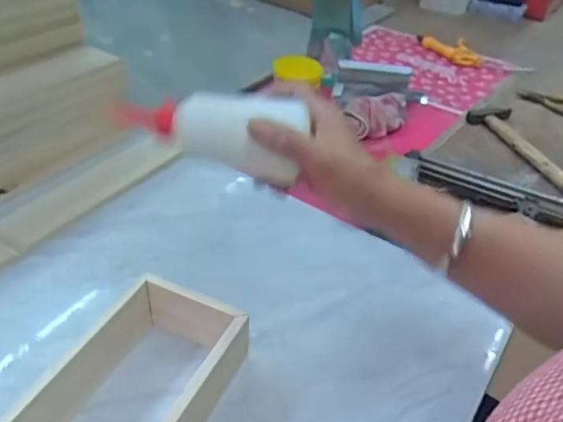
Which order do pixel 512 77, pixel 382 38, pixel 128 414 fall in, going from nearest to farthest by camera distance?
pixel 128 414
pixel 512 77
pixel 382 38

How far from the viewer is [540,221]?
0.59 meters

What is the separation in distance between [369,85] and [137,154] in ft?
1.44

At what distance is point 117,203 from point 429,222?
356 millimetres

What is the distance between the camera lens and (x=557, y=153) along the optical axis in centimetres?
76.9

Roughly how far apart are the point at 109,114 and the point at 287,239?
0.963 feet

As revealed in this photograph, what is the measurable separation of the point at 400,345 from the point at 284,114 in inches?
9.17

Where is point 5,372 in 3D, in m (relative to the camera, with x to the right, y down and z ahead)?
(-0.225, 0.132, 0.422)

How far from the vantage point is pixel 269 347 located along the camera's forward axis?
17.88 inches

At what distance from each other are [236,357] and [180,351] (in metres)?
0.07

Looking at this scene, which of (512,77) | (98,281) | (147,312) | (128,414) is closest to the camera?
(128,414)

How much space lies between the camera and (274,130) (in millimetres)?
368

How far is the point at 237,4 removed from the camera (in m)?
1.17

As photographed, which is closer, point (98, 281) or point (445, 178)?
point (98, 281)

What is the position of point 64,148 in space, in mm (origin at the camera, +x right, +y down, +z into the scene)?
(-267, -77, 637)

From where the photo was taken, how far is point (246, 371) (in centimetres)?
43.5

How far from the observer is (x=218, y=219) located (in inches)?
23.06

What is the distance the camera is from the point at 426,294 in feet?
1.70

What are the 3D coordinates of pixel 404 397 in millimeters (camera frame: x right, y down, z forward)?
(102, 153, 426)

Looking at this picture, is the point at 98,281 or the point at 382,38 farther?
the point at 382,38

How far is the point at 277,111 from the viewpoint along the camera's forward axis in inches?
15.80

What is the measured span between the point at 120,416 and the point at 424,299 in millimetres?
297

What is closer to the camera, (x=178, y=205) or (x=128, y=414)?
(x=128, y=414)
